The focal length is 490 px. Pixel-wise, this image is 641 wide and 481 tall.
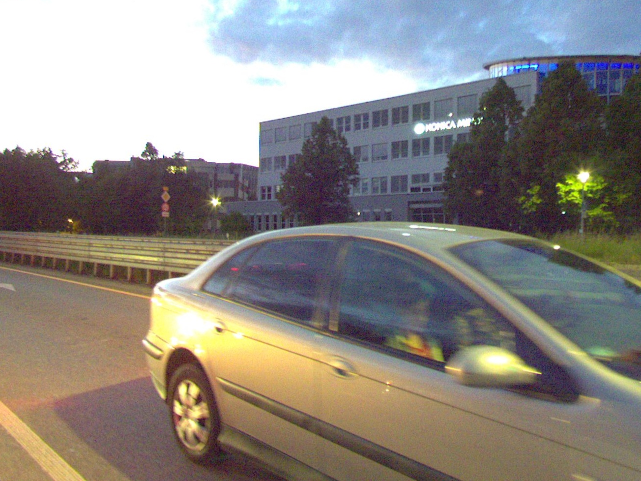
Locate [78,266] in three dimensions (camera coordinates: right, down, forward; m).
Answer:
(-7.62, 0.79, 16.36)

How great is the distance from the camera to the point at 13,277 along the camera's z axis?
1466cm

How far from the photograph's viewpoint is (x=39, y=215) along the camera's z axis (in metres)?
63.3

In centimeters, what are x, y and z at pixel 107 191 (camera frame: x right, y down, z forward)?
(-2945, -673, 7109)

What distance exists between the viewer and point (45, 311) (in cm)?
902

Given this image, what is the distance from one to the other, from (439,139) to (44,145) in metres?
54.4

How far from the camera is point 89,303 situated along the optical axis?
9948 millimetres

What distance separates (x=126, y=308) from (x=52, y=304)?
1712 millimetres

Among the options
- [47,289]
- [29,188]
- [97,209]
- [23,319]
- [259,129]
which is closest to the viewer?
[23,319]

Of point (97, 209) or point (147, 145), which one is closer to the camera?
point (147, 145)

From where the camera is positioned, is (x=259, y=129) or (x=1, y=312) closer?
(x=1, y=312)

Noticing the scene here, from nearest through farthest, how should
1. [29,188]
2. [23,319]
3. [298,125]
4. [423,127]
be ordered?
[23,319], [423,127], [29,188], [298,125]

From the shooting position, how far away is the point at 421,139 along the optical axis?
50.5 meters

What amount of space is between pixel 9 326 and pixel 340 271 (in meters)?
6.32

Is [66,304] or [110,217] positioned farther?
[110,217]

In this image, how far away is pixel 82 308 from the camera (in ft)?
30.3

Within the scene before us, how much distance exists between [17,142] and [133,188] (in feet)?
42.2

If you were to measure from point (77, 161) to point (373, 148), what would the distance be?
137 feet

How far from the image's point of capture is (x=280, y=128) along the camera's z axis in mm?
64010

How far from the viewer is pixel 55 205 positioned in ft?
180

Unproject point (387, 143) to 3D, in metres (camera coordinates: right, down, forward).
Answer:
(7.49, -10.37, 53.10)

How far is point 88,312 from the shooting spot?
28.9 feet

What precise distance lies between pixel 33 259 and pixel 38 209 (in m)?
40.1
